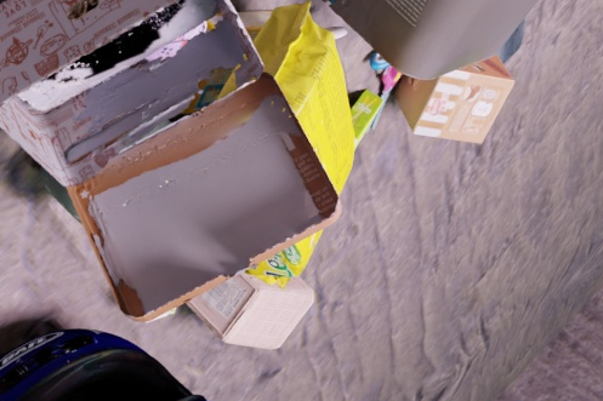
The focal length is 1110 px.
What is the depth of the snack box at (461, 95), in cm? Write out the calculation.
Opposite edges: (394, 90), (511, 90)
Physical size ≈ 13.4 cm
Size in the image = 511 − 394 = 117 px
Depth = focal length × physical size / size in the image = 1110 × 13.4 / 117 = 127.1 cm
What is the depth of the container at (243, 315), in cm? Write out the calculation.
Opposite edges: (187, 302), (304, 315)
Physical size ≈ 13.3 cm
Size in the image = √((304 − 187)² + (315 − 302)²) = 118 px
Depth = focal length × physical size / size in the image = 1110 × 13.3 / 118 = 125.1 cm
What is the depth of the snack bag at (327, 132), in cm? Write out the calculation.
Opposite edges: (296, 3), (285, 285)
Physical size ≈ 24.6 cm
Size in the image = √((296 − 285)² + (285 − 3)²) = 282 px
Depth = focal length × physical size / size in the image = 1110 × 24.6 / 282 = 96.8 cm
